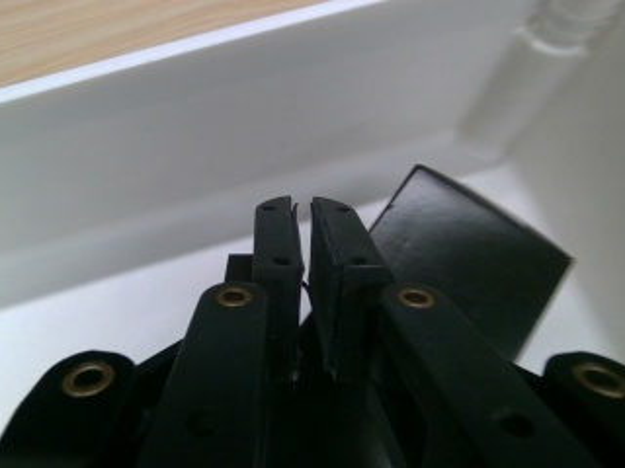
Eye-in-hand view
Compared with pixel (288,45), is pixel (217,297) closer to the camera? -> Yes
What's the distance from my viewpoint to pixel (608,162) in cm? -> 14.4
closer one? pixel (43,59) / pixel (547,55) -> pixel (547,55)
How far off is pixel (6,139) from whoever took this picture in cm? -> 11.5
